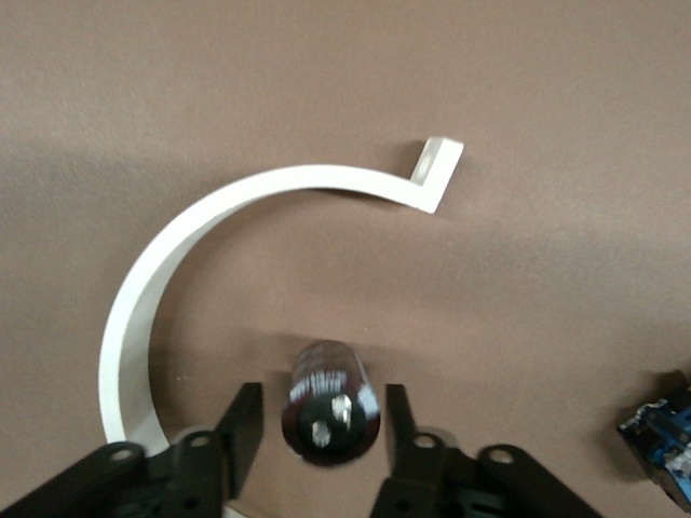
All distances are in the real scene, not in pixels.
the spot at (430, 457) distance from the spot at (249, 226): 4 inches
the white curved clip seen at (201, 218) observed depth: 5 inches
the capacitor seen at (329, 401)/the spot at (598, 173) farther from lens: the spot at (598, 173)
the spot at (336, 255) z-depth: 6 inches
d(the capacitor seen at (329, 401), the white curved clip seen at (201, 218)): 3 inches
